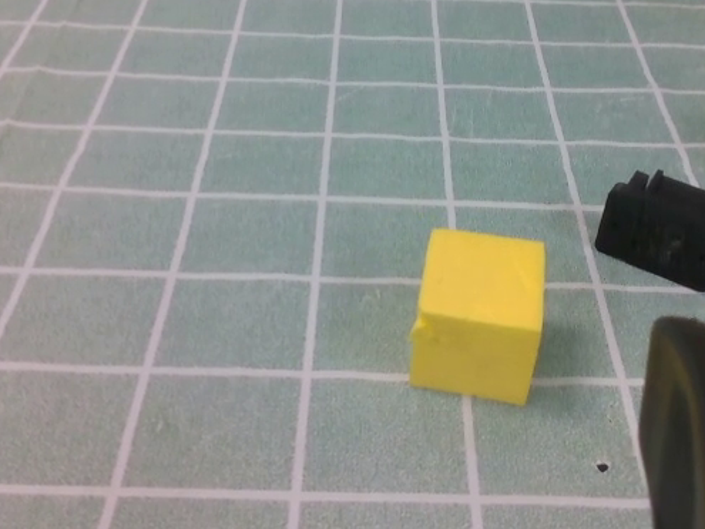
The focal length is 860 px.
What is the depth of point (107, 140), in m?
0.348
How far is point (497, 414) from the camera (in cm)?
25.5
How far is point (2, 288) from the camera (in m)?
0.286
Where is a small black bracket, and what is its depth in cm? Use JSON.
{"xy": [664, 231], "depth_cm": 29.1}
